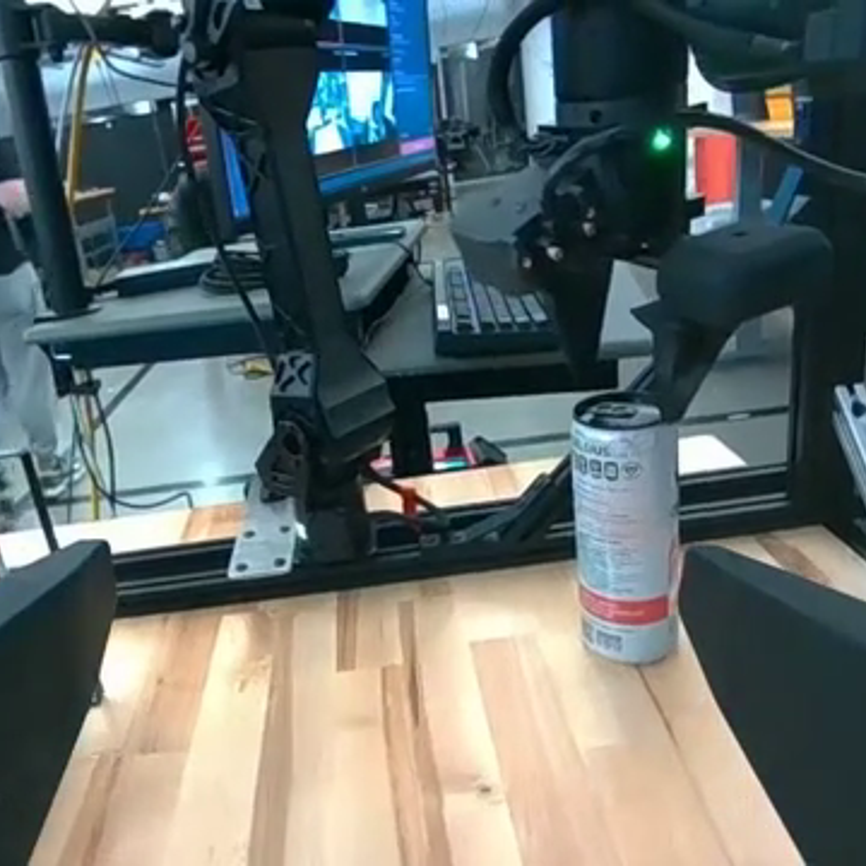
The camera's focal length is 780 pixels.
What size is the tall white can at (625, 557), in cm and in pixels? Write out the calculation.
Actual span: about 16.1 cm
Opposite edges: (625, 393), (625, 662)
Span in the image = 662 - 393 = 269 px
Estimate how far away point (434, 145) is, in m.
1.34
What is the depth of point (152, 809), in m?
0.42
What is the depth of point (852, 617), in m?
0.08
